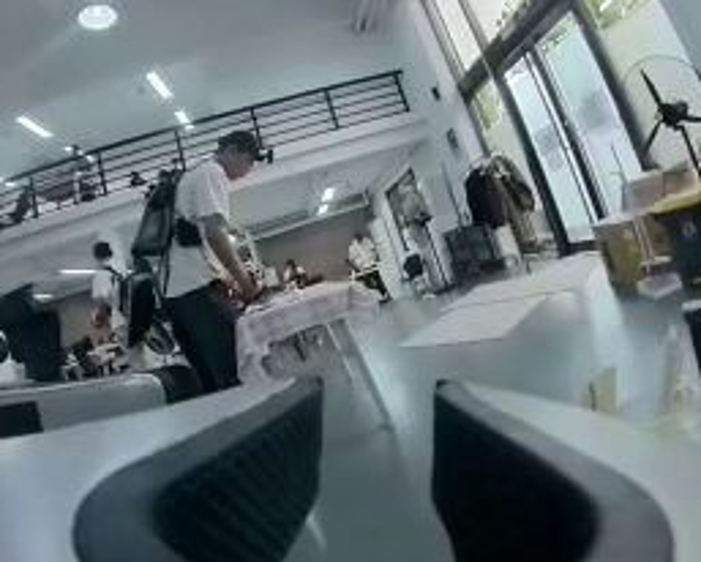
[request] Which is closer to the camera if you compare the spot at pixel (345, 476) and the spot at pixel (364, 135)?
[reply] spot at pixel (345, 476)
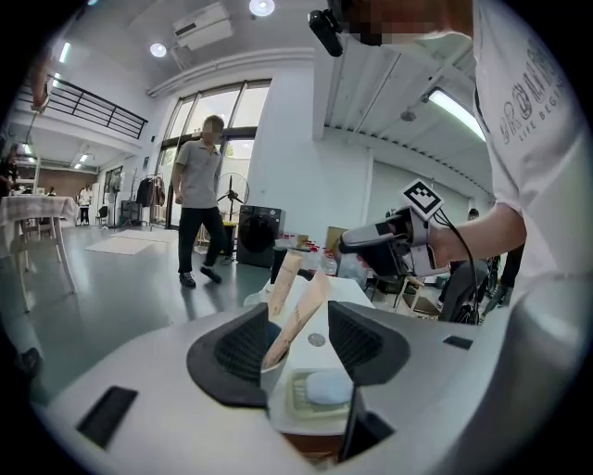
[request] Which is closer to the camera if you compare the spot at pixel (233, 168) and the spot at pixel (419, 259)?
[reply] spot at pixel (419, 259)
